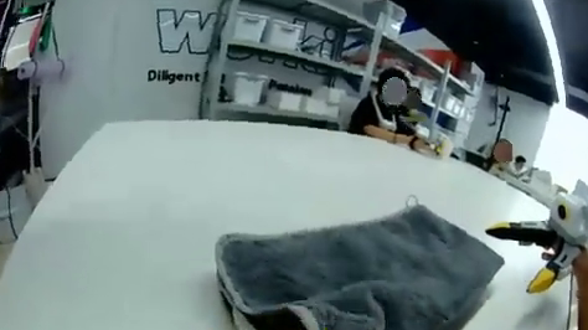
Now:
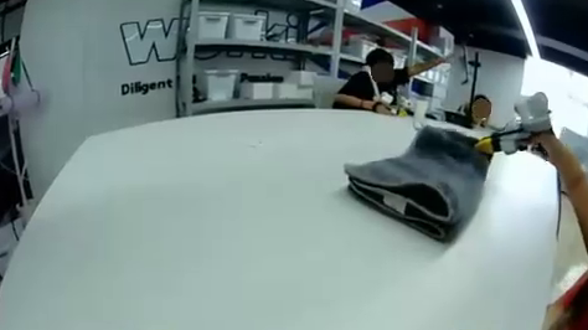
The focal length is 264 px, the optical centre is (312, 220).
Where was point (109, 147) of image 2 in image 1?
[124, 143]
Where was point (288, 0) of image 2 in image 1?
[328, 13]
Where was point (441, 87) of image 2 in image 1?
[465, 123]
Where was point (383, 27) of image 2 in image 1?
[418, 56]
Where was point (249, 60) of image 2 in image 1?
[281, 67]
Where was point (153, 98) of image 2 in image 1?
[178, 89]
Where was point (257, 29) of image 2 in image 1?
[293, 37]
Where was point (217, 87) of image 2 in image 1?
[245, 90]
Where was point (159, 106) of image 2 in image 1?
[183, 98]
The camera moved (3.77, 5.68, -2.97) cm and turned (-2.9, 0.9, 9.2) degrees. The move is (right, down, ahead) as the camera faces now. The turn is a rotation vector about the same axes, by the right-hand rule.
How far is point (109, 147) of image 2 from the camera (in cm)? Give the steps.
Match in image 1: (124, 143)
Lens distortion: too large to triangulate
Depth ≈ 54.1 cm
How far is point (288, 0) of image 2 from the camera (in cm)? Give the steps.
Match in image 1: (328, 13)
Lens distortion: too large to triangulate
Depth ≈ 200.6 cm
